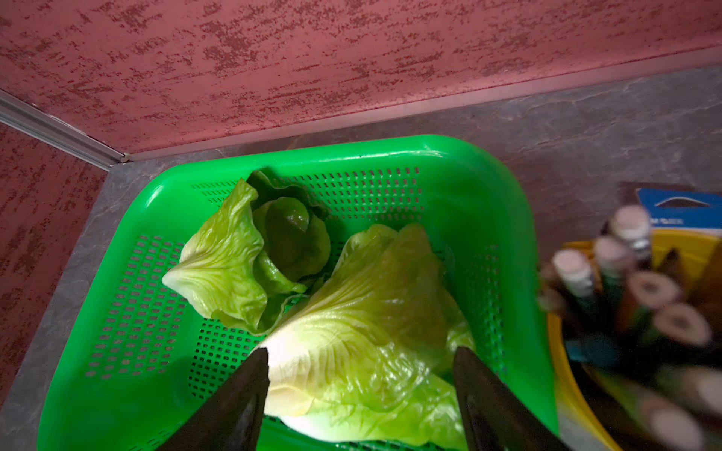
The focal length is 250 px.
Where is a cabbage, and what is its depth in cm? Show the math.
Pixel: (362, 351)
Edge pixels: (277, 327), (471, 338)
Span in the image = √((471 - 277)² + (338 - 327)²) = 194 px
True span ≈ 12.8 cm
Depth = focal length · true span / span in the image = 250 · 12.8 / 194 = 16.5 cm
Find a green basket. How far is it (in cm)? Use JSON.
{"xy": [149, 357], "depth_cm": 27.3}
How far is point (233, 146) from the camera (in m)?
0.410
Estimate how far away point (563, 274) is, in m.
0.067
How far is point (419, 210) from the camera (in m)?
0.236
